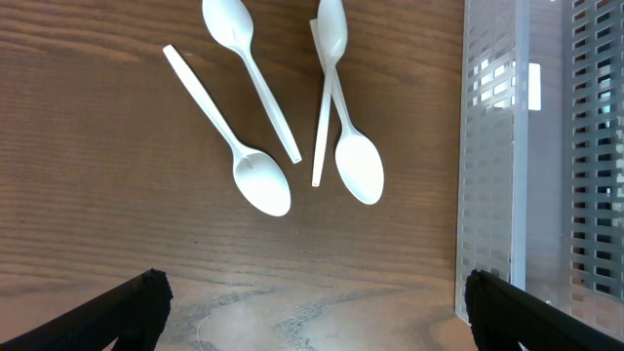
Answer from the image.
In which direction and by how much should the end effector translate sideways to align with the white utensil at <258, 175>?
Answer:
1.7 in to the left.
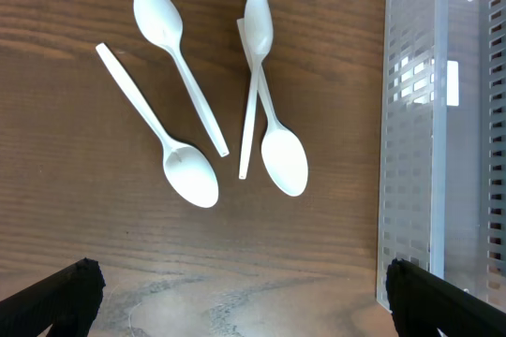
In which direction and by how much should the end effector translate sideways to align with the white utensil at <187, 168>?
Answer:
1.7 in to the left.
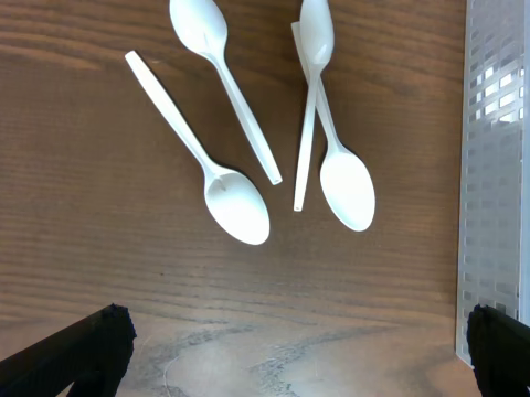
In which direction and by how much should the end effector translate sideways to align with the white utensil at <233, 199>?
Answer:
1.7 in to the left.
